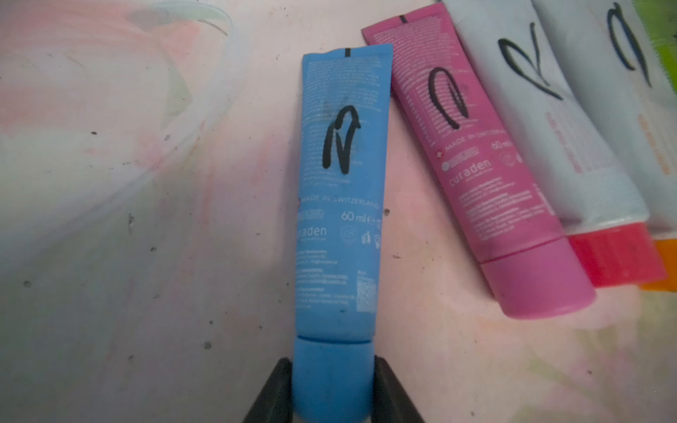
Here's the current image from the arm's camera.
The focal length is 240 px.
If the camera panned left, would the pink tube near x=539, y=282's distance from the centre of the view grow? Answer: yes
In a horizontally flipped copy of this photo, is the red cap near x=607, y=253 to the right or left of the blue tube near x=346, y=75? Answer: left
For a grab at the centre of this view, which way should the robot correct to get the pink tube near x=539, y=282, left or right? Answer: right
